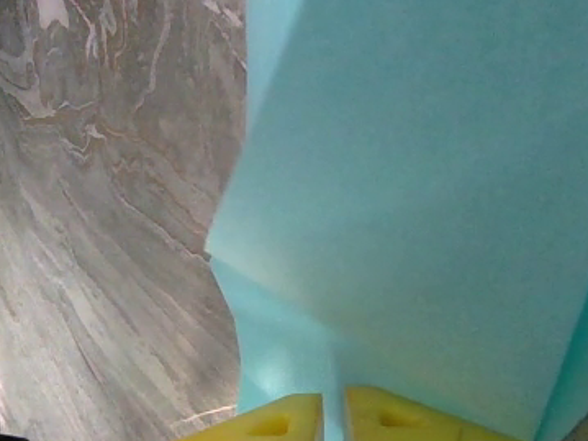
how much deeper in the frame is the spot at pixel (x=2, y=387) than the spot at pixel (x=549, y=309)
0.284 m.
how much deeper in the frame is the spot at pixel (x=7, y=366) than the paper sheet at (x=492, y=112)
0.263 m.
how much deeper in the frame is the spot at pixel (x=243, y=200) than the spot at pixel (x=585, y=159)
0.052 m.
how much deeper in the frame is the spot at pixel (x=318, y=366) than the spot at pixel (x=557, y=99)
0.044 m.
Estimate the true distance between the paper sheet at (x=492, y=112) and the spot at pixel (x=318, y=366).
0.054 m.
